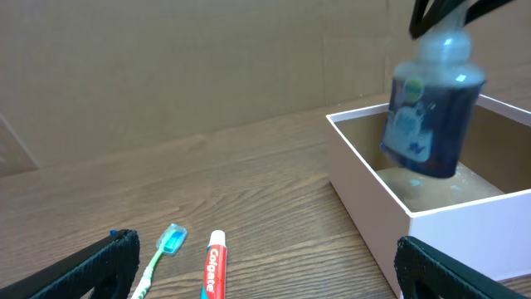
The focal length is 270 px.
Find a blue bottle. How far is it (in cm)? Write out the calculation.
Location: (437, 80)
Endpoints: (394, 73), (476, 100)
Apparent span = sqrt((476 - 394)^2 + (100 - 73)^2) = 86 px
Actual span ≈ 7.1 cm
Depth = focal length * actual span / apparent span = 270 * 7.1 / 86 = 22.3 cm
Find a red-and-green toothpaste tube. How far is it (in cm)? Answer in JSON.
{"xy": [214, 270], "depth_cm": 26.9}
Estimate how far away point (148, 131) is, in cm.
58.9
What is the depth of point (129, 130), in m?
0.581
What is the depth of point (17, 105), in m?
0.520
